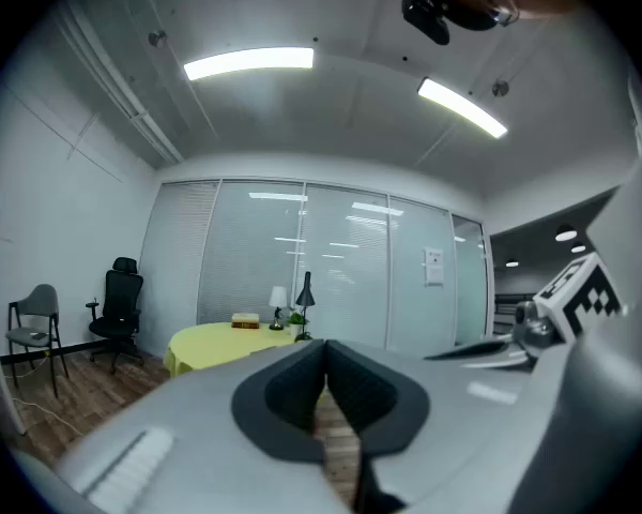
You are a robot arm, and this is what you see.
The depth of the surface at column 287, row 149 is 6.5 feet.
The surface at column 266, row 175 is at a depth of 6.2 feet.
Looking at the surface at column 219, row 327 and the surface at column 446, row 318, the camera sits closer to the surface at column 219, row 327.
